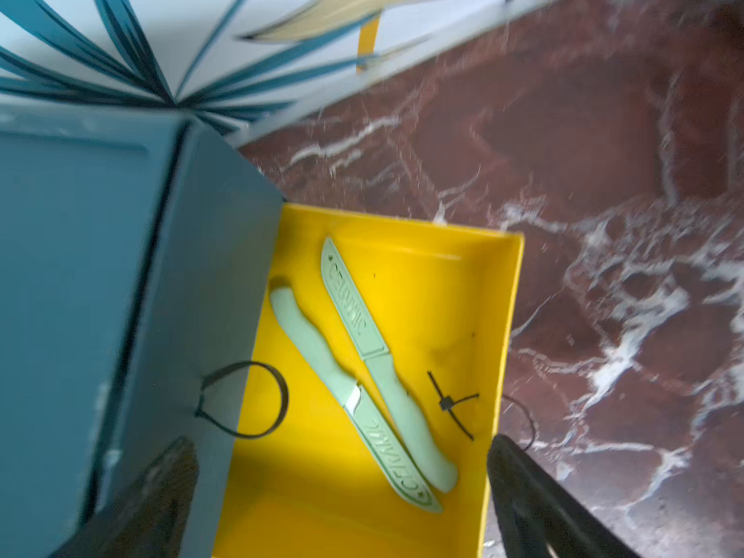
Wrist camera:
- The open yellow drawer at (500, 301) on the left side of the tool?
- no
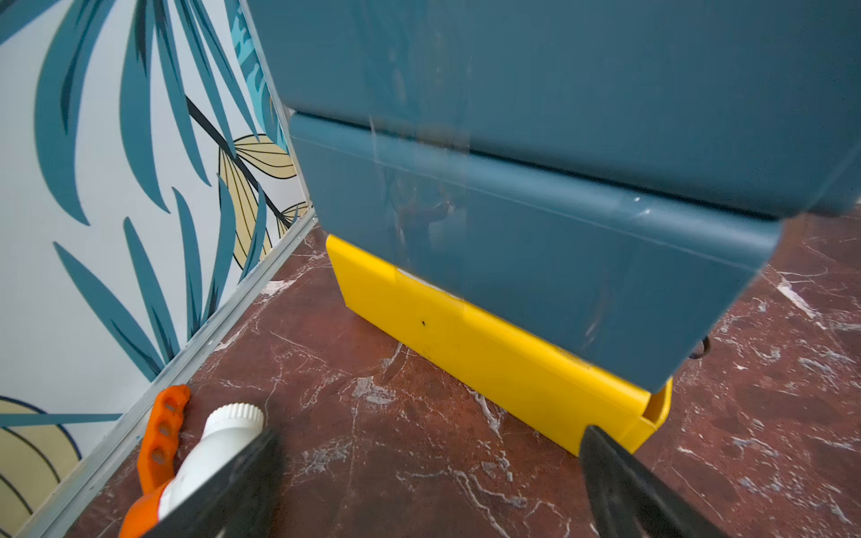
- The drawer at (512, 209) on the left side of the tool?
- no
